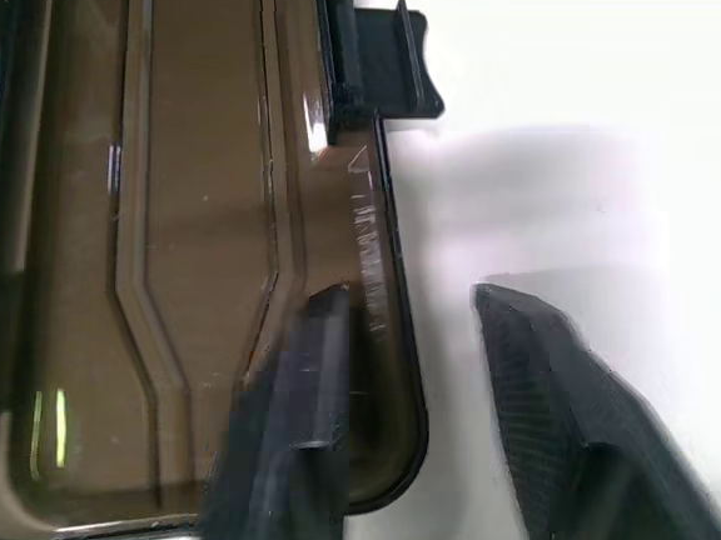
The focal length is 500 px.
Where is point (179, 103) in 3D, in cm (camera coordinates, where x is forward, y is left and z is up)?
(10.9, 4.1, 3.8)

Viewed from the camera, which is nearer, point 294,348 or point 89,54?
point 294,348

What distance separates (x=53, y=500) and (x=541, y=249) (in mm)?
108

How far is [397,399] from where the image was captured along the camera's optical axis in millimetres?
92

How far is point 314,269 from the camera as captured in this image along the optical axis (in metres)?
0.100

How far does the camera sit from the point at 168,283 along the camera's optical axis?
0.096m

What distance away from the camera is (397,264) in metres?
0.097

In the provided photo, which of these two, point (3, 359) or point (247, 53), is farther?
point (247, 53)

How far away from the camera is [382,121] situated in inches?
4.25

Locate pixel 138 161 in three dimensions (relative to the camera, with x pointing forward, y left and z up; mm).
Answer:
(103, 47, 23)

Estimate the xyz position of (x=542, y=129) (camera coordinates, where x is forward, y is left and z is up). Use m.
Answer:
(0.127, -0.046, 0.036)

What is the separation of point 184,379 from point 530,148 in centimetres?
9.7

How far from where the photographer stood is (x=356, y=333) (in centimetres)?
9.6

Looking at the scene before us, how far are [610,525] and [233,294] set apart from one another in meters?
0.071

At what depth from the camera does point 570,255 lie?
0.378 ft

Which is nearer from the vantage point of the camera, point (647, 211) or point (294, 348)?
point (294, 348)

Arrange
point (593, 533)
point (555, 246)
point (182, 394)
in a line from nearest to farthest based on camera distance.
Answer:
1. point (593, 533)
2. point (182, 394)
3. point (555, 246)

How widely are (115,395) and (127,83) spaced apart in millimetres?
69

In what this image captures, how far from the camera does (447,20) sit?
13.3 cm

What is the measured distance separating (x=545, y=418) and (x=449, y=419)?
1.22 inches

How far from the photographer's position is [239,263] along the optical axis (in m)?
0.098

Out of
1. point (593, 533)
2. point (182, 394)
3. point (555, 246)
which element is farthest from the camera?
point (555, 246)

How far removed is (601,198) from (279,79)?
0.269 feet
